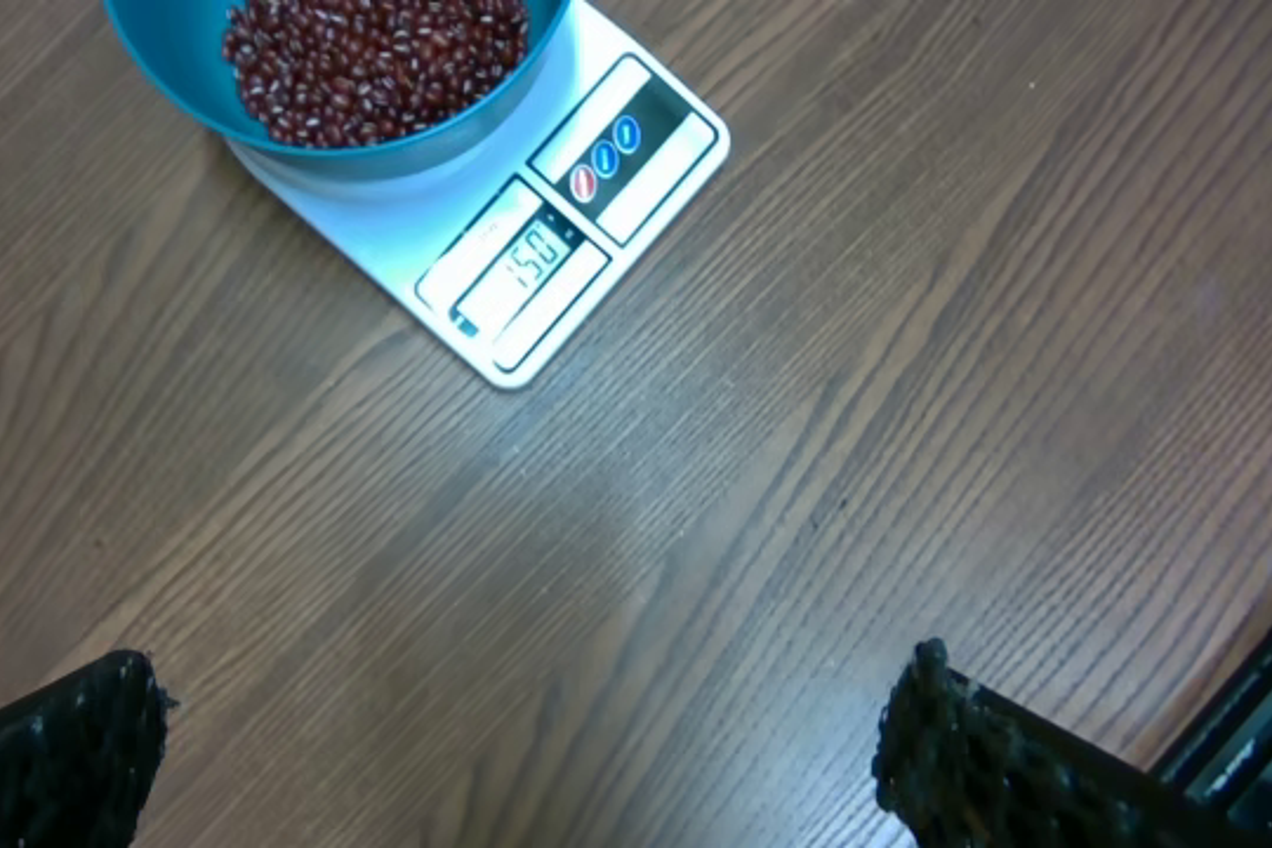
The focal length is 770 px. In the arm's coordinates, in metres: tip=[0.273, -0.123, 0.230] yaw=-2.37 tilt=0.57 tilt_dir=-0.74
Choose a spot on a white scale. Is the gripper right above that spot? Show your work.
White scale: at (498, 239)
Where the gripper would land: (554, 569)
Error right in the picture ≈ -0.024 m
Error up in the picture ≈ 0.138 m
Picture right, in the arm's axes = (cos(yaw), sin(yaw)) = (cos(-2.37), sin(-2.37)) = (-0.717, -0.697)
Picture up, in the arm's axes = (-sin(yaw), cos(yaw)) = (0.697, -0.717)
Move = error right × picture right + error up × picture up = -0.024 × (-0.717, -0.697) + 0.138 × (0.697, -0.717) = (0.113, -0.082) m
Goal = tip + move = (0.273, -0.123) + (0.113, -0.082) = (0.386, -0.205) m
Length of the move = √(0.113² + (-0.082)²) = 0.140 m
Lined up (within 0.02 m)? 0.140 ≥ 0.02, so no
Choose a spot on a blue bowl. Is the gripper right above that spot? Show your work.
Blue bowl: at (168, 62)
Where the gripper would land: (554, 569)
Error right in the picture ≈ -0.135 m
Error up in the picture ≈ 0.179 m
Picture right, in the arm's axes = (cos(yaw), sin(yaw)) = (cos(-2.37), sin(-2.37)) = (-0.717, -0.697)
Picture up, in the arm's axes = (-sin(yaw), cos(yaw)) = (0.697, -0.717)
Move = error right × picture right + error up × picture up = -0.135 × (-0.717, -0.697) + 0.179 × (0.697, -0.717) = (0.222, -0.034) m
Goal = tip + move = (0.273, -0.123) + (0.222, -0.034) = (0.495, -0.157) m
Length of the move = √(0.222² + (-0.034)²) = 0.225 m
Lined up (within 0.02 m)? 0.225 ≥ 0.02, so no
